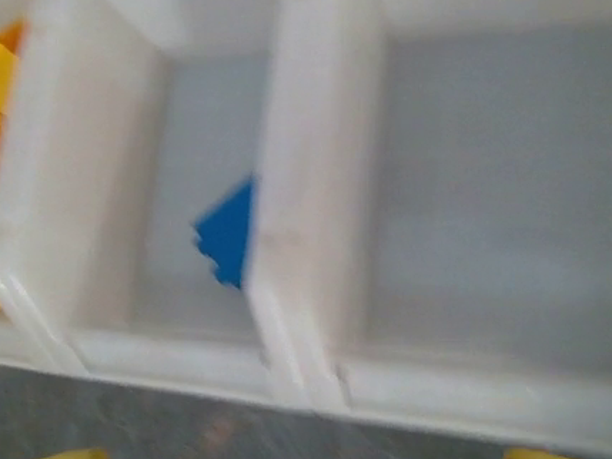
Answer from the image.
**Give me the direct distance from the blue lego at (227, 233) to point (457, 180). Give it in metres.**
Around 0.100 m.

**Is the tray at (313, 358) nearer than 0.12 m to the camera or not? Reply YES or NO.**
NO.

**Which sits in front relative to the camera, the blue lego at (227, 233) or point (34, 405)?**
The blue lego at (227, 233).

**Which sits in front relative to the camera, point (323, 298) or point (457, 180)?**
Point (323, 298).

